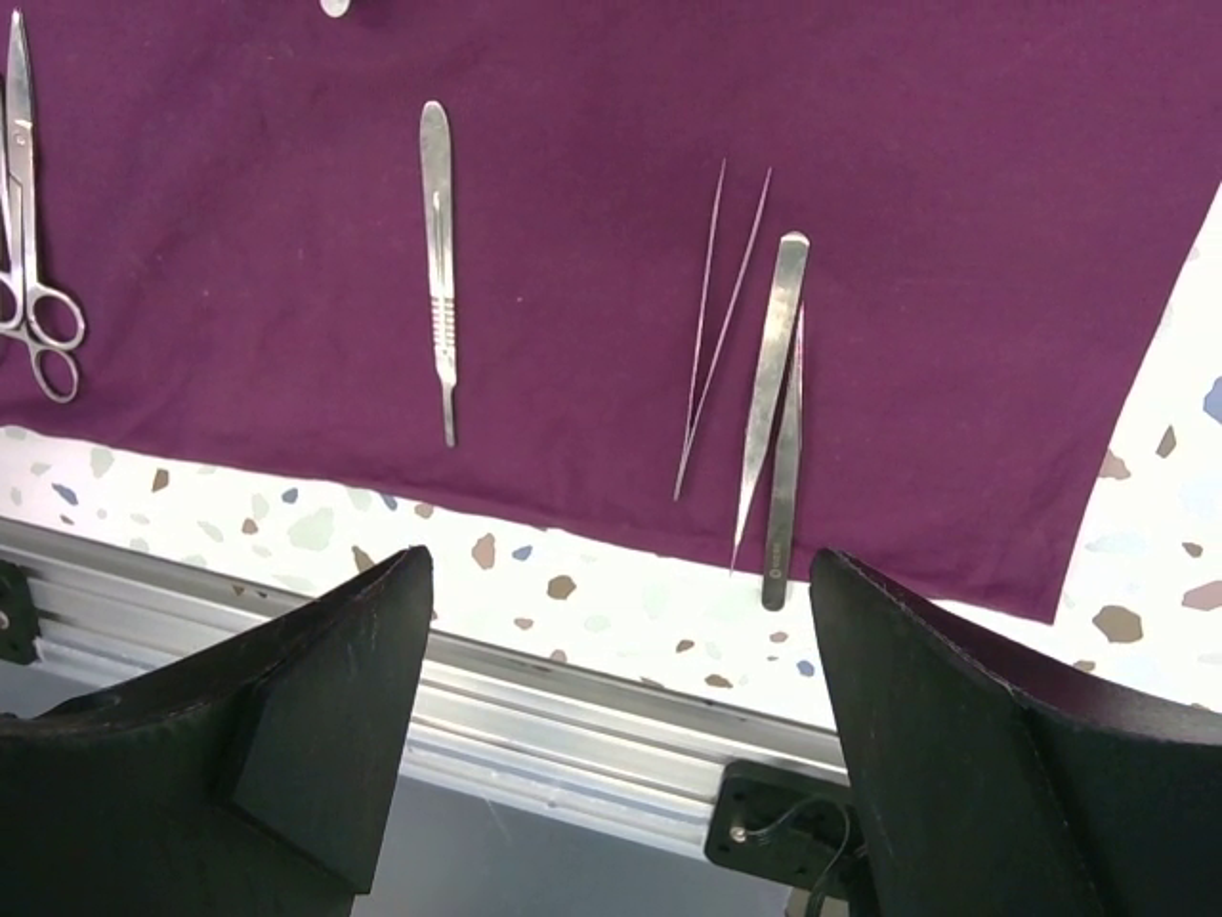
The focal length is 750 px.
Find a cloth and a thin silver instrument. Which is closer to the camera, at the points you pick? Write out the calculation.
Cloth: pixel (999, 170), depth ≈ 24.1 cm
Thin silver instrument: pixel (434, 125), depth ≈ 27.2 cm
Comparison: 24.1 < 27.2
Closer: cloth
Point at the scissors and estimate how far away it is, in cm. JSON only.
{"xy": [31, 297], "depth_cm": 33.6}
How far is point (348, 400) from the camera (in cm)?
32.9
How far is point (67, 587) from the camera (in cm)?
42.9
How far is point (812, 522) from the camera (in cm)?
30.7
